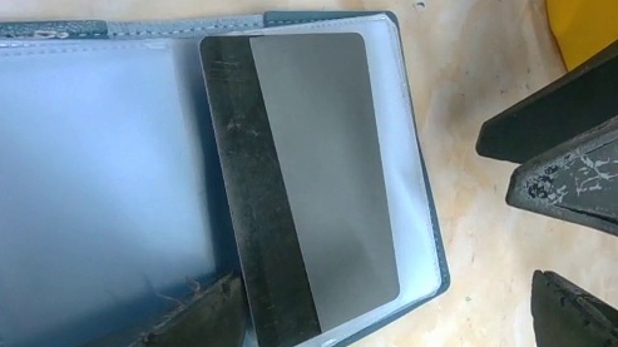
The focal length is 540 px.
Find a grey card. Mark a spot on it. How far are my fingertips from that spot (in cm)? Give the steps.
Where the fingertips would meet: at (382, 284), depth ≈ 14.9 cm
Grey card: at (312, 67), depth ≈ 15.3 cm
Forward = object depth - fingertip depth = 15.3 - 14.9 = 0.4 cm
Right of the fingertips ≈ -2.0 cm
Down from the fingertips ≈ -6.1 cm
Straight-line distance = sqrt(forward^2 + right^2 + down^2) = sqrt(0.4^2 + (-2.0)^2 + (-6.1)^2) = 6.4 cm
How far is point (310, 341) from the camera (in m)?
0.169
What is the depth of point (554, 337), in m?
0.127
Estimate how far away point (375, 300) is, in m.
0.176
